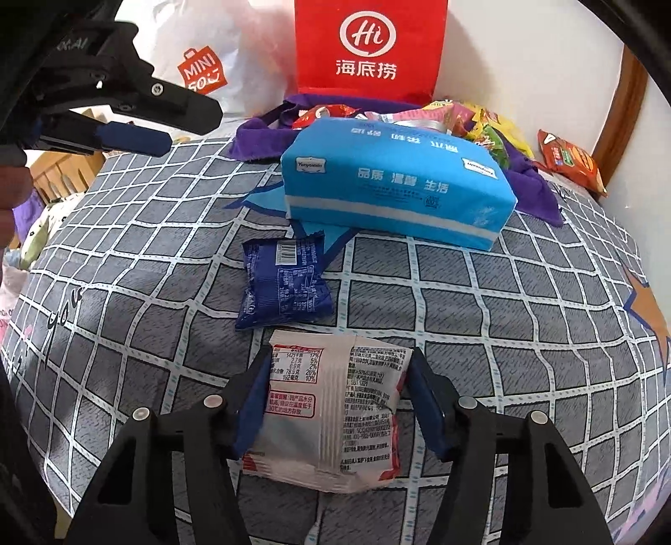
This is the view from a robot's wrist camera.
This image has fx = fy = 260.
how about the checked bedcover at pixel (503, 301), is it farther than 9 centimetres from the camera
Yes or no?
yes
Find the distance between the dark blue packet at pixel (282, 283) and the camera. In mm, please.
about 132 millimetres
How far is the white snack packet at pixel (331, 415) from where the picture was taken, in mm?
about 89 millimetres
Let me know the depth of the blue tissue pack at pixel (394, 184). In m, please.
about 0.145 metres
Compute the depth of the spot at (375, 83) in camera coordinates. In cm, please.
about 31.2 centimetres
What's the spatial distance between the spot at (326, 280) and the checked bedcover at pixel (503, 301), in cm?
about 11.7 centimetres
